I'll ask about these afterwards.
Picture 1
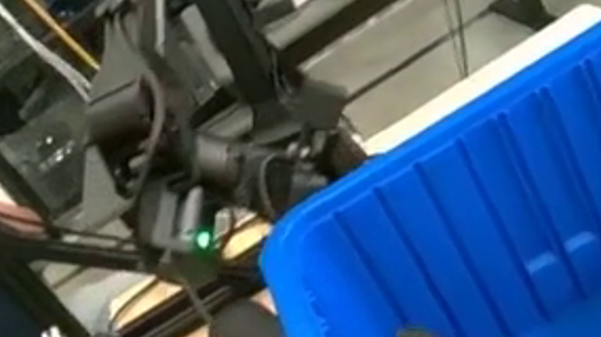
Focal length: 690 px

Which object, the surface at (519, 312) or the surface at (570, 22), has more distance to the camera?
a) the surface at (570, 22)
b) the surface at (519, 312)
a) the surface at (570, 22)

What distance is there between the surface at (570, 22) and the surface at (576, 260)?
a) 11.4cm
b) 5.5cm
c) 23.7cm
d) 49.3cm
d) 49.3cm

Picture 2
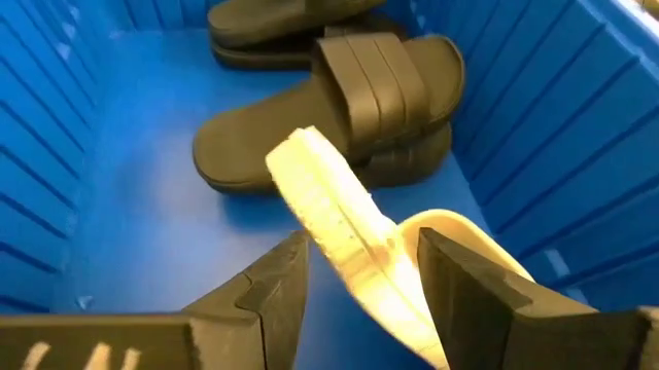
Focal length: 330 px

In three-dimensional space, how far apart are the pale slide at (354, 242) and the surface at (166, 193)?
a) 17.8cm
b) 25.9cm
b) 25.9cm

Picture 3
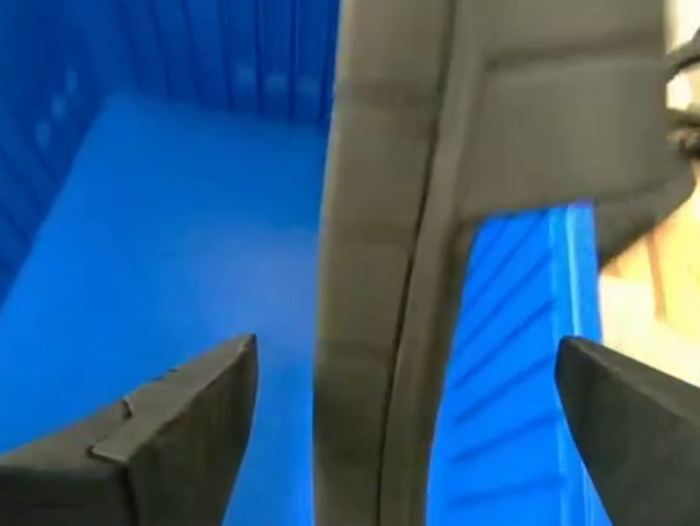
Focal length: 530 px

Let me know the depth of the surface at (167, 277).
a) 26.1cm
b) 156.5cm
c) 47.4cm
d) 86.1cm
c) 47.4cm

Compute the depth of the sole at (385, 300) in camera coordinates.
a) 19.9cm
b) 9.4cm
b) 9.4cm

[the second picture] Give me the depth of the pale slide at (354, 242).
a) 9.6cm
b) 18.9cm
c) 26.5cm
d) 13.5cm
d) 13.5cm

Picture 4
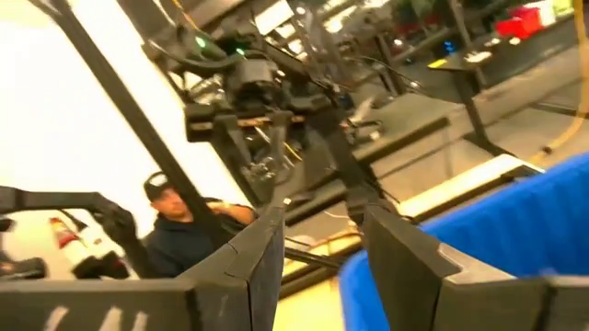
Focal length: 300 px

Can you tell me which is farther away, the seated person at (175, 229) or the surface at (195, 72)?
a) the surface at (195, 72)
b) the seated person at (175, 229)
b) the seated person at (175, 229)

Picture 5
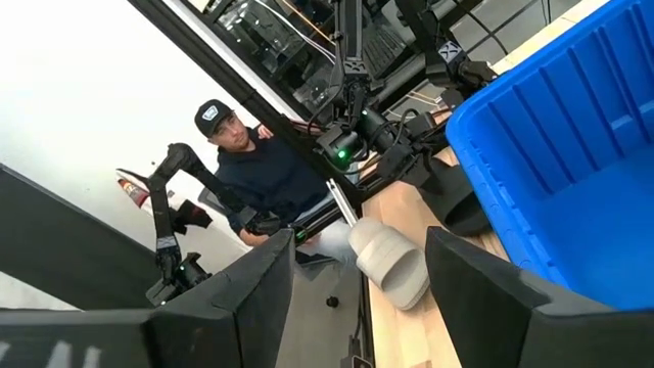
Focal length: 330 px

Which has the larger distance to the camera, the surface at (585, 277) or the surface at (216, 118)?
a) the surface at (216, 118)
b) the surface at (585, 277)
a) the surface at (216, 118)

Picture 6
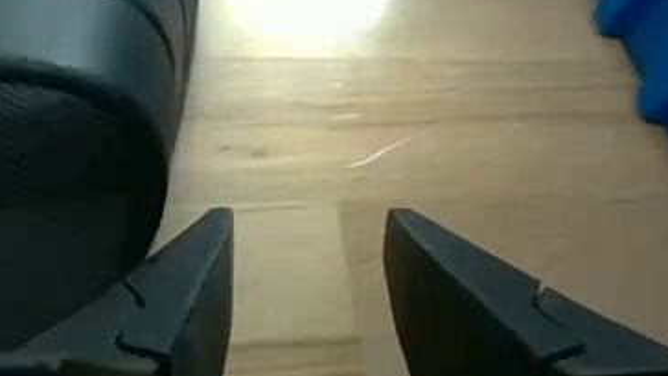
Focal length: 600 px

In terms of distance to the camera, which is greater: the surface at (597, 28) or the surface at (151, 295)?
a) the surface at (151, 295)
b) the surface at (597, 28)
b) the surface at (597, 28)

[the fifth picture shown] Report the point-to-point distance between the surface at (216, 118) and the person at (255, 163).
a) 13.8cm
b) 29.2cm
b) 29.2cm

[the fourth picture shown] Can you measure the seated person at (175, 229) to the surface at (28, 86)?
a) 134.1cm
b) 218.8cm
b) 218.8cm

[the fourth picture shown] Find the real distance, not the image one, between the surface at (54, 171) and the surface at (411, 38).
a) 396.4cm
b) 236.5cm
a) 396.4cm

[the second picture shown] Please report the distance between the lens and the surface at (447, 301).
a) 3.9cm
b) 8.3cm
b) 8.3cm

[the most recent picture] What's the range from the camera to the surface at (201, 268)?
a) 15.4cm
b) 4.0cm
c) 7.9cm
c) 7.9cm

